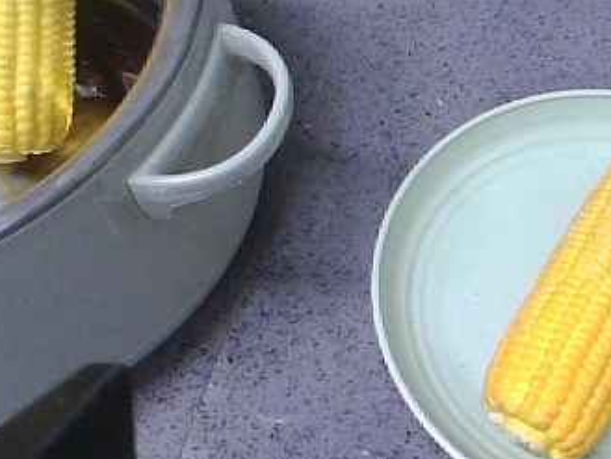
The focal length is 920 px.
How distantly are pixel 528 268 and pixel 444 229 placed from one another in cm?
4.1

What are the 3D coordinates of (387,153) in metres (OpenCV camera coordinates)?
(0.040, -0.037, 0.446)

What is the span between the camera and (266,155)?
30.7 centimetres

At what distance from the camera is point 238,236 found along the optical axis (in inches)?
15.37

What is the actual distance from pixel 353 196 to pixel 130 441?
31.8 cm

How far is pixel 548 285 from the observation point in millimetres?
350

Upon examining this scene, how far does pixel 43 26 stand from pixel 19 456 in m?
0.296

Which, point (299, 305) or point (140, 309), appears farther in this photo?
point (299, 305)

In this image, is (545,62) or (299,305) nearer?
(299,305)

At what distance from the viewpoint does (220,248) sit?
378mm

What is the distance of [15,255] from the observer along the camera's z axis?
297 millimetres

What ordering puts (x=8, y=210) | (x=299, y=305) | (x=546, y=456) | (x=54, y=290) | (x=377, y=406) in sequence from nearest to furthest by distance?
(x=8, y=210)
(x=54, y=290)
(x=546, y=456)
(x=377, y=406)
(x=299, y=305)

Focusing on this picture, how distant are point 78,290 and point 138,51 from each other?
0.447 feet

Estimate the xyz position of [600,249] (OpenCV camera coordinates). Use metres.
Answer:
(0.113, 0.008, 0.346)

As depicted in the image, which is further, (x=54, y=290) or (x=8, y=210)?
(x=54, y=290)

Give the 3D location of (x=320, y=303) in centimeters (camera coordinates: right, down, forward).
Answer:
(0.7, 3.3, 41.0)

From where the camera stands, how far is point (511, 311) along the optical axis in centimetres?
38.9

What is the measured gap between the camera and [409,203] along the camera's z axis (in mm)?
402

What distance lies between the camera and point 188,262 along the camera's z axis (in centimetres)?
36.1

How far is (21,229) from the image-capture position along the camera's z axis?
291mm

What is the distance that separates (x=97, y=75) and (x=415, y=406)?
213 mm

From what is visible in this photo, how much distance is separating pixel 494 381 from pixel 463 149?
0.390 ft

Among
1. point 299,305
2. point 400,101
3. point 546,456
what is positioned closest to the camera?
point 546,456
